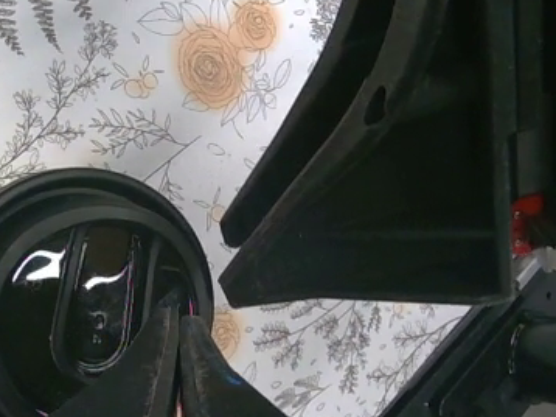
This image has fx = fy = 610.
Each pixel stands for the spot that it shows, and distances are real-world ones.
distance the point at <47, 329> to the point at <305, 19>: 27.0 cm
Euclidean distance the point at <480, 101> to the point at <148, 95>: 19.5 cm
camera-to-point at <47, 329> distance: 15.5 cm
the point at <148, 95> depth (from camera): 30.1 cm
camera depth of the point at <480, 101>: 14.2 cm
